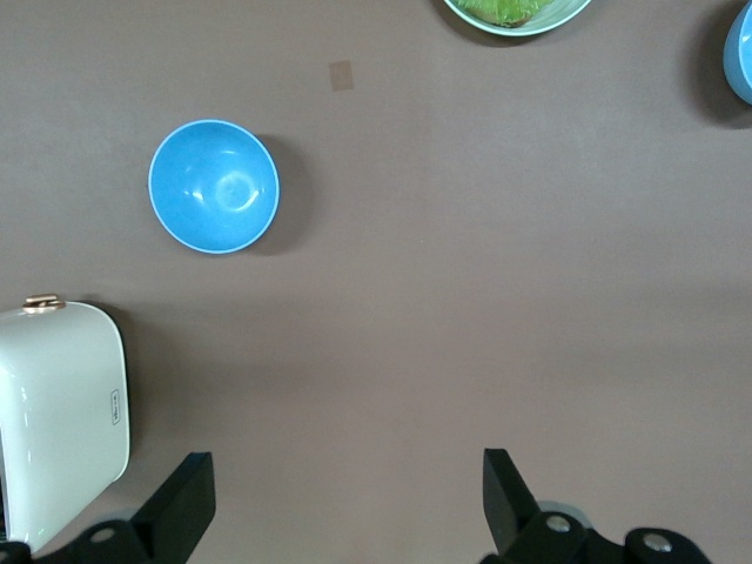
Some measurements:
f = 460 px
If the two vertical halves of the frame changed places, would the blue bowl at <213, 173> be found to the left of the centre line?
no
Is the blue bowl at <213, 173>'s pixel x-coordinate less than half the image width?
yes
